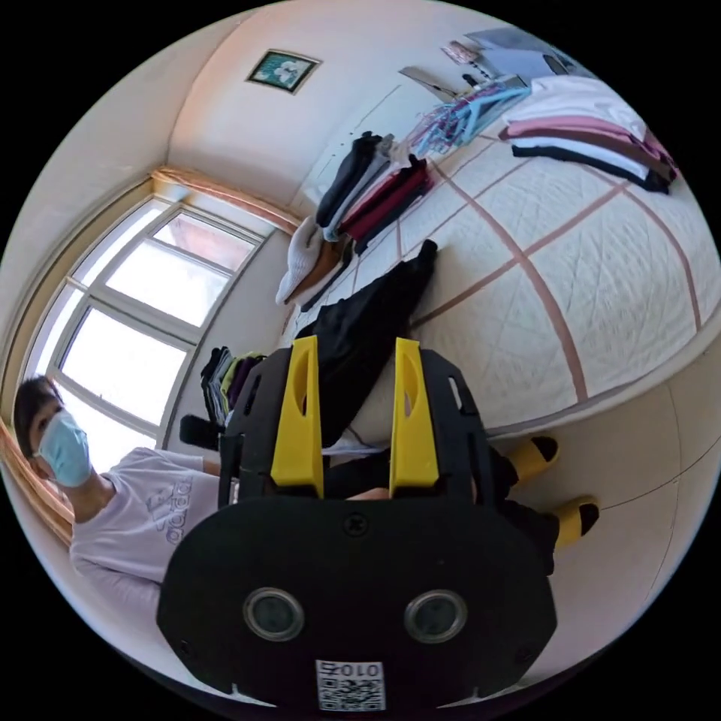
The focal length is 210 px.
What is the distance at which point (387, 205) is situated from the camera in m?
0.469

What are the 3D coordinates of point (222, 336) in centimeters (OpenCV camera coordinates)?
(-94.9, -22.3, 126.3)

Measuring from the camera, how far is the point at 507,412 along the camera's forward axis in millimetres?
207

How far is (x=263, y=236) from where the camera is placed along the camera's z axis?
1942 millimetres

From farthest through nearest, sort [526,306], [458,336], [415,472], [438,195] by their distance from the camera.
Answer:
[438,195] → [458,336] → [526,306] → [415,472]

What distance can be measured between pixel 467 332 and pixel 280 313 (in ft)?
5.138

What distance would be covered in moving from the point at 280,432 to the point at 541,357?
0.227m

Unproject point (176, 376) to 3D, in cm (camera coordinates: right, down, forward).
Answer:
(-120.3, 5.0, 106.0)

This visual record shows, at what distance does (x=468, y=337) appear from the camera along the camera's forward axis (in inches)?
8.69

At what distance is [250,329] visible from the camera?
137.9 centimetres

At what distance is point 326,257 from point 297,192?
1932mm

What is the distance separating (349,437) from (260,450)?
374mm

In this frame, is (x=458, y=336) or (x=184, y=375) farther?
(x=184, y=375)

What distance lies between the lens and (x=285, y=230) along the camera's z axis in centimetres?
183.1

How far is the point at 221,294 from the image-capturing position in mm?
1375

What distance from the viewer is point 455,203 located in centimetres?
30.6

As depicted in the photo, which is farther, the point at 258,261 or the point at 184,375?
the point at 258,261

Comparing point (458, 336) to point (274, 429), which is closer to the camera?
point (274, 429)

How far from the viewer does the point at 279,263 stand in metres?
1.713

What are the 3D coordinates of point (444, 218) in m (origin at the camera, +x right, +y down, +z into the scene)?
(0.164, -0.289, 0.321)

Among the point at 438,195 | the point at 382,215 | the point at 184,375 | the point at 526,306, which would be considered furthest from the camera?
the point at 184,375

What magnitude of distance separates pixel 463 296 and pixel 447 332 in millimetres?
52

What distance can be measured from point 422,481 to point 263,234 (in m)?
2.678
